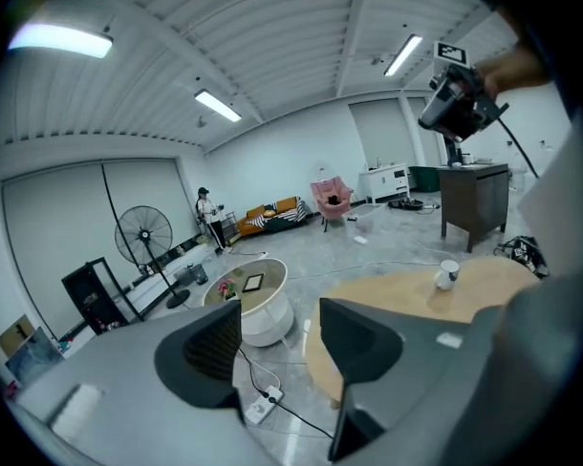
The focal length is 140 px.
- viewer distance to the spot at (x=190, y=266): 2.2 meters
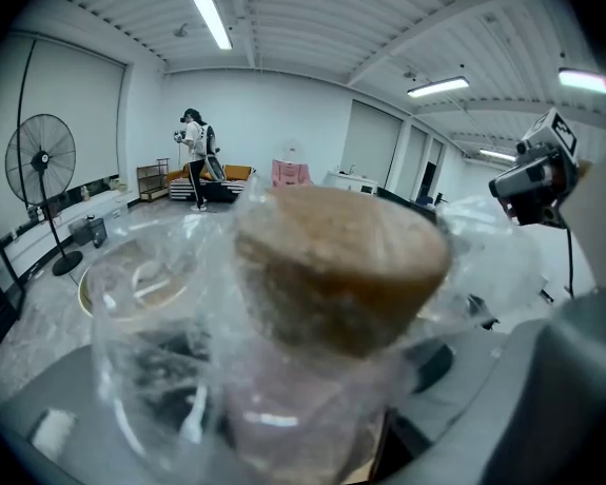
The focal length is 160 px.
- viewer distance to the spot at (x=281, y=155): 3.1 meters
